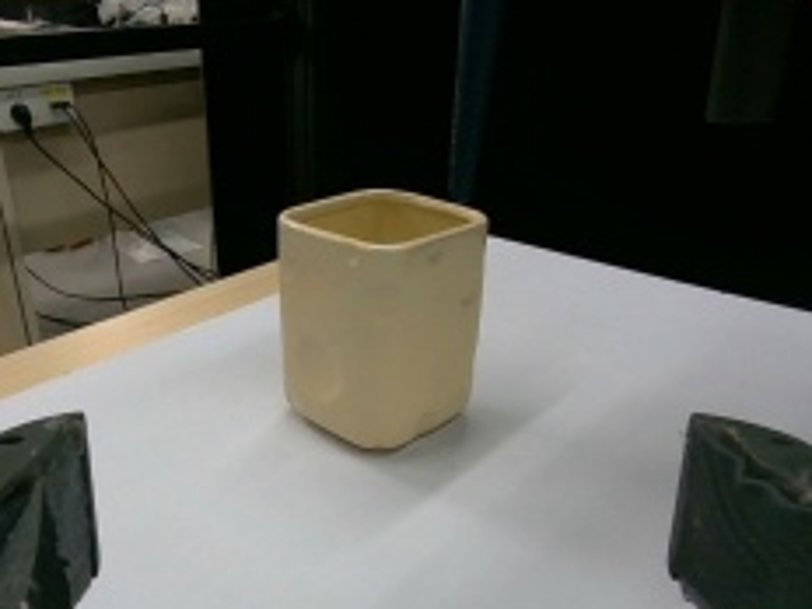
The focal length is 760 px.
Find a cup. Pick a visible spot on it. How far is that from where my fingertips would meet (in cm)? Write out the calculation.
Where the fingertips would meet: at (389, 451), depth ≈ 11.4 cm
Cup: at (369, 274), depth ≈ 33.5 cm
Ahead = object depth - fingertip depth = 33.5 - 11.4 = 22.1 cm
Right of the fingertips ≈ 1.0 cm
Down from the fingertips ≈ -6.3 cm
Straight-line distance = sqrt(ahead^2 + right^2 + down^2) = sqrt(22.1^2 + 1.0^2 + (-6.3)^2) = 23.0 cm
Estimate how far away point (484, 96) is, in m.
0.284
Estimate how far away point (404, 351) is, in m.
0.355
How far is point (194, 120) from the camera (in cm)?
183.5
